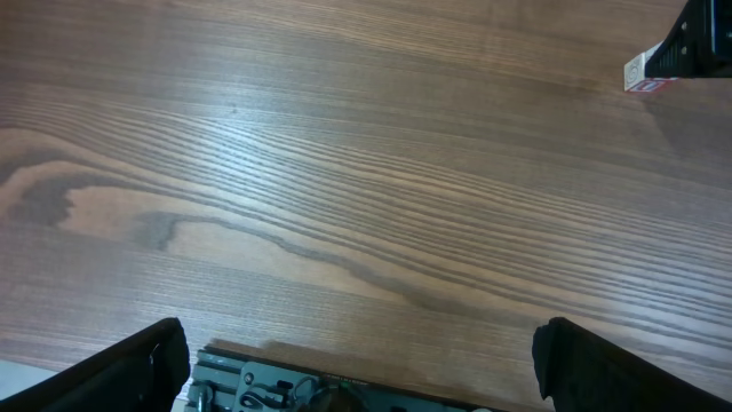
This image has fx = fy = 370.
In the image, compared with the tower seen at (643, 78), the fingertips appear lower.
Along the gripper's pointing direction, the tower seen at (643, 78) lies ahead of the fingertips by 32 cm.
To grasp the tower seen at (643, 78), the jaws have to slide right.
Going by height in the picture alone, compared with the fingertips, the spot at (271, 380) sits lower.
